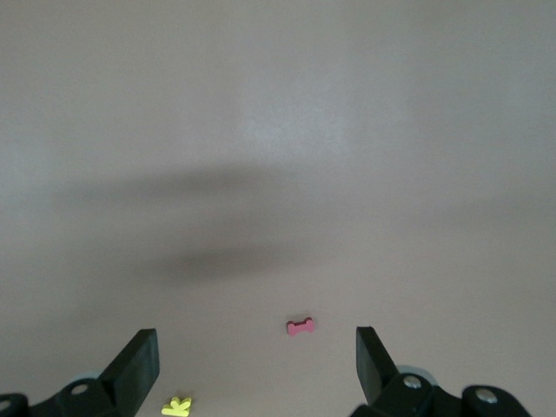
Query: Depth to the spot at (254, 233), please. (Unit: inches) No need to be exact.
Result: 15 in
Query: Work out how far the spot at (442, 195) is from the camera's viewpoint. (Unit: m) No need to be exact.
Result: 0.39 m
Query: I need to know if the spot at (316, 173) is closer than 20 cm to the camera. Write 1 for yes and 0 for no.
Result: 0
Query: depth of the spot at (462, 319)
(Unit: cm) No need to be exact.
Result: 43 cm
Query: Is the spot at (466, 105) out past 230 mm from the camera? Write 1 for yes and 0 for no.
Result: 1
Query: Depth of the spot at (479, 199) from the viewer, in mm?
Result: 398 mm
